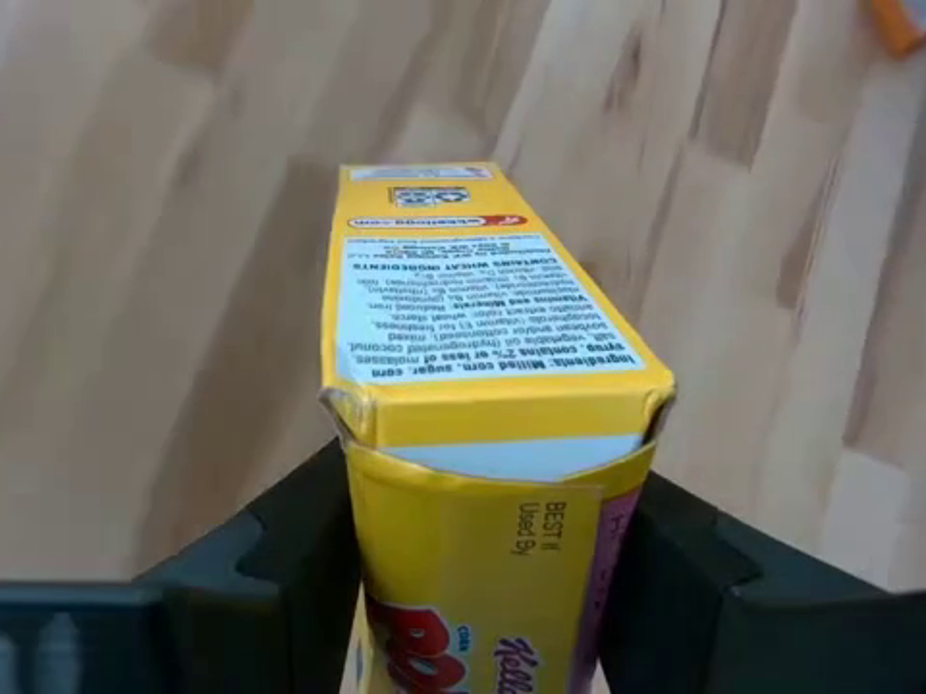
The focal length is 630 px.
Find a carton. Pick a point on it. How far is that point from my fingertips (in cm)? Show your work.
Where the fingertips would meet: pixel (470, 460), depth ~ 11.0 cm
Carton: pixel (500, 386), depth ~ 6.6 cm
Forward = object depth - fingertip depth = 6.6 - 11.0 = -4.4 cm
Right of the fingertips ~ -0.1 cm
Down from the fingertips ~ -1.5 cm
Total distance = sqrt(forward**2 + right**2 + down**2) = sqrt((-4.4)**2 + (-0.1)**2 + (-1.5)**2) = 4.6 cm
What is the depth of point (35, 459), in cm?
25.3
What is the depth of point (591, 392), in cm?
6.6
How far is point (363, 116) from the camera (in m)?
0.295
